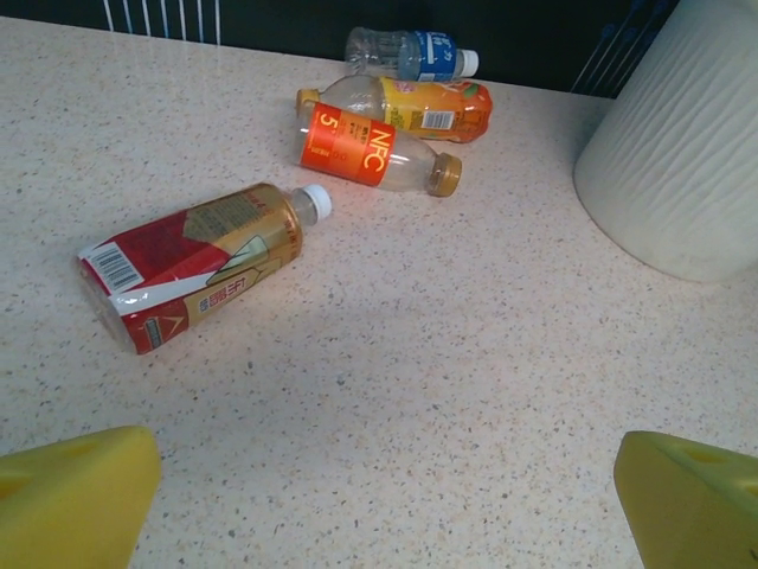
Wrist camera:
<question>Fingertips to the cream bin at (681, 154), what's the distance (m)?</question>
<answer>0.438 m.</answer>
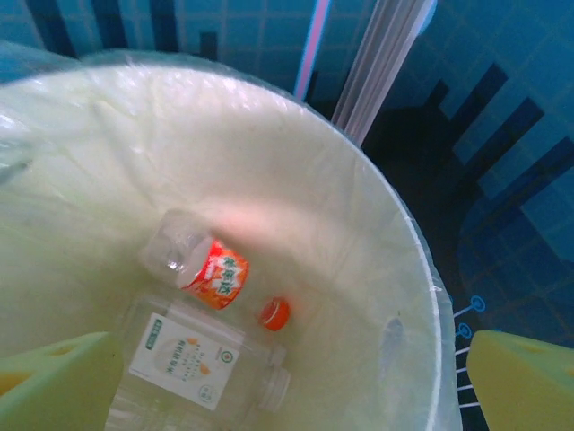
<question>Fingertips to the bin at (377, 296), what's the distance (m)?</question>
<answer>0.129 m.</answer>
